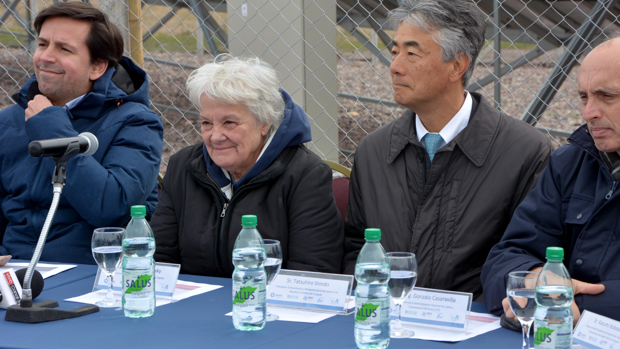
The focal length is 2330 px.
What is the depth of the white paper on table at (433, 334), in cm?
424.1
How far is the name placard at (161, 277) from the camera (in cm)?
449.6
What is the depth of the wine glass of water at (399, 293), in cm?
420.6
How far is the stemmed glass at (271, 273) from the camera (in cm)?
436.2
